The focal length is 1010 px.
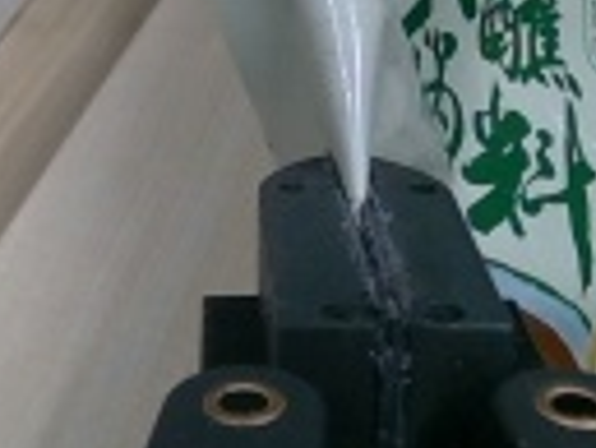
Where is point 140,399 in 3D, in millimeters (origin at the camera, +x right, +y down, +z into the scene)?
(-31, 35, 199)

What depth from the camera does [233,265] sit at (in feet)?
0.721

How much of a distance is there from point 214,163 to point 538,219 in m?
0.106

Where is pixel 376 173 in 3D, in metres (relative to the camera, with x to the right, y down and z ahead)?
(0.009, -0.006, 0.112)

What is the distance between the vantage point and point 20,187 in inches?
8.96

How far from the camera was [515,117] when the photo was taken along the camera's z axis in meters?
0.145

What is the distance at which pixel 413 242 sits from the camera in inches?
3.67

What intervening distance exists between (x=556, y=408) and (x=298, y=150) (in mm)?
57

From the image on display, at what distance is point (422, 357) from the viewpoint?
0.264 ft

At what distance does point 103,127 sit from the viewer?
24.0cm

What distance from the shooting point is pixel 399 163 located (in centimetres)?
11.6

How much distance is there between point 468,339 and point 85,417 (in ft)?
0.431

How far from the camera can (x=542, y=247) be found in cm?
14.5

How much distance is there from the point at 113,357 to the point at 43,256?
0.030 meters

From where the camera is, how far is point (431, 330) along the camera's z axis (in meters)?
0.080

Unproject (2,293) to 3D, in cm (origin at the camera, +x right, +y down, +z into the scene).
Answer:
(-6.3, 1.5, 21.1)
